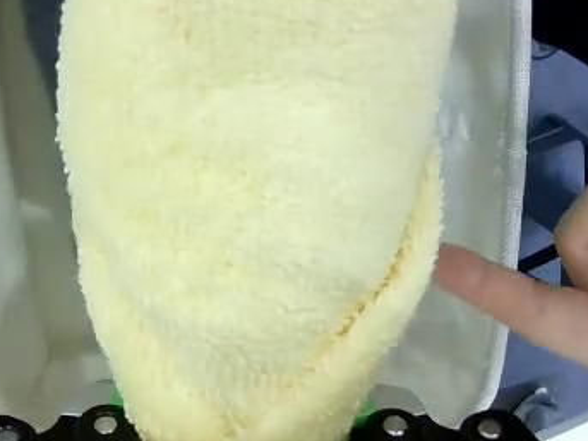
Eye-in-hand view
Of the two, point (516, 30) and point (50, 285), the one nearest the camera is point (516, 30).
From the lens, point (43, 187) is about 29.3 cm away.
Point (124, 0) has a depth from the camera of 8.3 cm.
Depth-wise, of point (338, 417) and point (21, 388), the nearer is point (338, 417).
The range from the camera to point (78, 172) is 9.6 cm.
